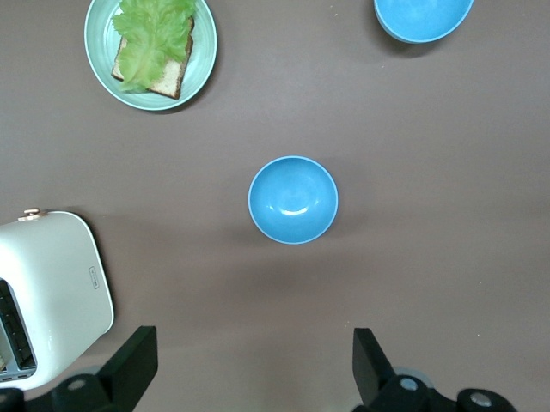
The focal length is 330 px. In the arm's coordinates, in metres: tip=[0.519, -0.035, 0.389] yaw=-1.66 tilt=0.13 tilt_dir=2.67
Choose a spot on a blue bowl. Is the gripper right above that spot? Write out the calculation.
Blue bowl: pixel (293, 193)
Going straight down, the gripper lands at: (282, 198)
Error right in the image ≈ 0.016 m
Error up in the image ≈ 0.008 m
Image right, in the arm's axes = (cos(yaw), sin(yaw)) = (cos(-1.66), sin(-1.66)) = (-0.089, -0.996)
Image up, in the arm's axes = (-sin(yaw), cos(yaw)) = (0.996, -0.089)
Move = error right · image right + error up · image up = 0.016 · (-0.089, -0.996) + 0.008 · (0.996, -0.089) = (0.007, -0.017) m
Target = tip + move = (0.519, -0.035) + (0.007, -0.017) = (0.526, -0.052) m
Distance to move = √(0.007² + (-0.017)²) = 0.018 m
Lined up (within 0.02 m)? 0.018 < 0.02, so yes
